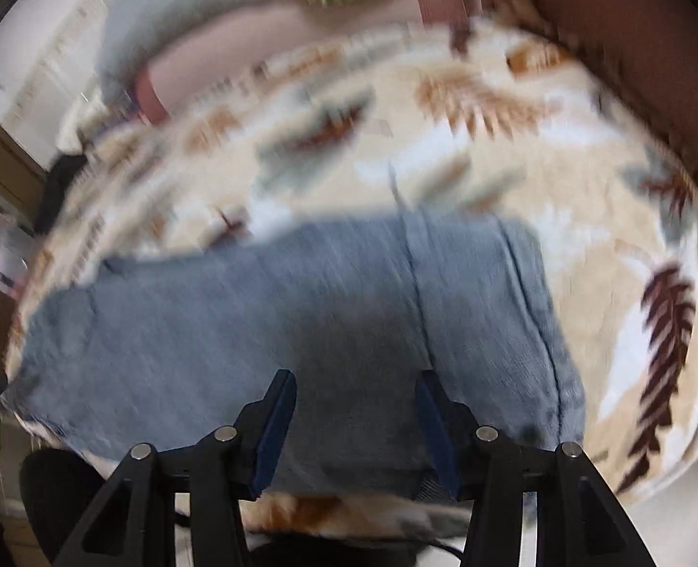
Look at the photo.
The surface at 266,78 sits 44.8 centimetres from the camera.
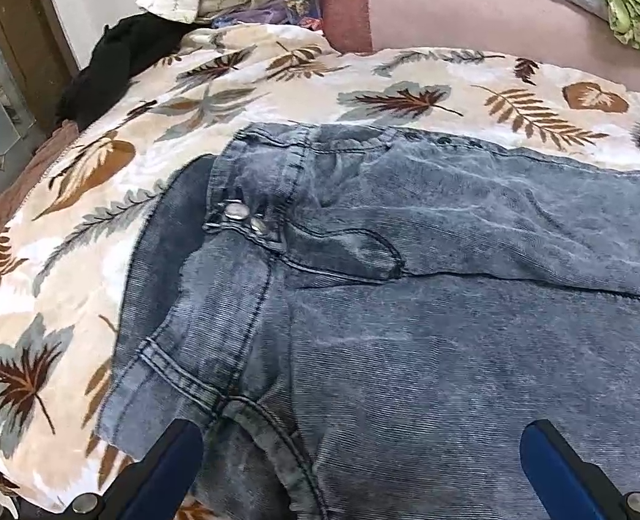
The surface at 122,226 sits 35.1 centimetres from the camera.
